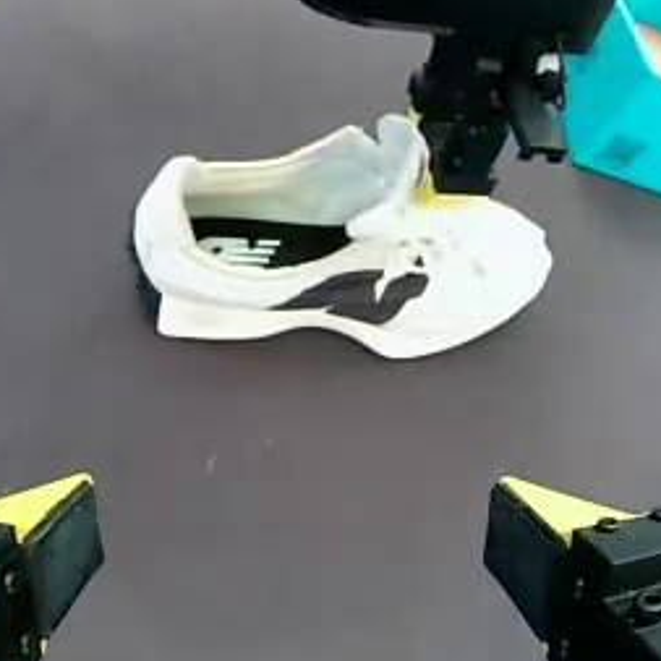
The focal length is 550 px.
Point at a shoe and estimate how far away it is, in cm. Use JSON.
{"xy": [330, 233], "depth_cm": 36.6}
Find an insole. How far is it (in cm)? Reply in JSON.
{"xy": [249, 244], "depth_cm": 35.4}
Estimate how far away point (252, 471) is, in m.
0.332
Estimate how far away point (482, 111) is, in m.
0.193
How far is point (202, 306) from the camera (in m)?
0.343
